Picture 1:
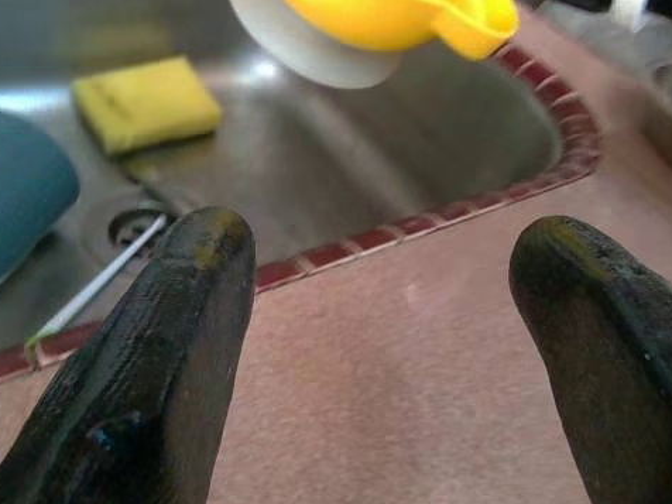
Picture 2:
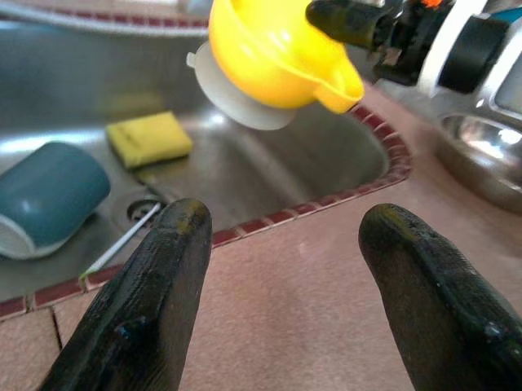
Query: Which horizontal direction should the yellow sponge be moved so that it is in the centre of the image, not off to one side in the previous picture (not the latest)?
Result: right
